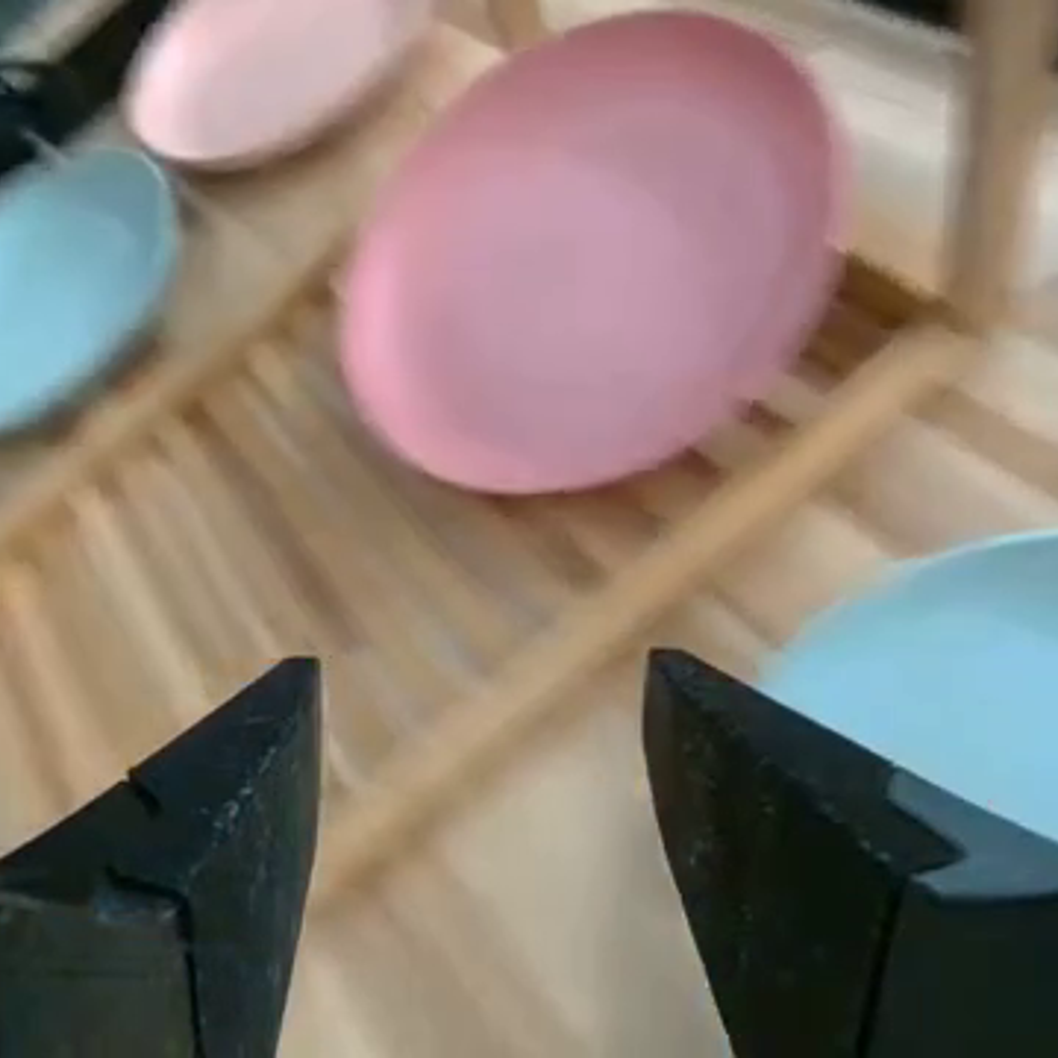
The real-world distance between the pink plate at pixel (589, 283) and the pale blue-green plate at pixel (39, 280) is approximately 13.9 inches.
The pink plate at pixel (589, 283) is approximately 7.3 inches in width.
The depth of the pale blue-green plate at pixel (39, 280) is 22.1 inches.
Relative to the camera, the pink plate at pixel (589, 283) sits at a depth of 14.1 inches.
